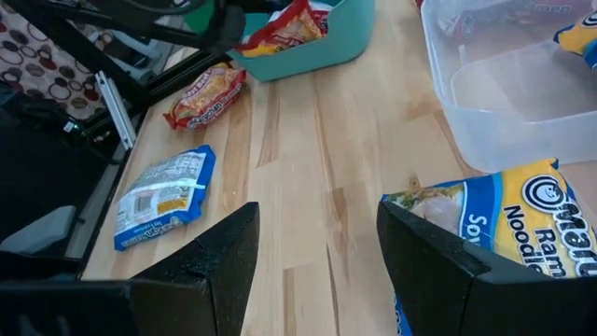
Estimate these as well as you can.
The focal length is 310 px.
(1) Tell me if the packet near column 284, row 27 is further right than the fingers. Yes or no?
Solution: no
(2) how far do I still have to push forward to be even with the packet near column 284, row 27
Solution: 27.3 centimeters
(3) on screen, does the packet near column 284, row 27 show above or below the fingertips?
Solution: above
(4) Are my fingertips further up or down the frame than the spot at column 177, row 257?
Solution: up
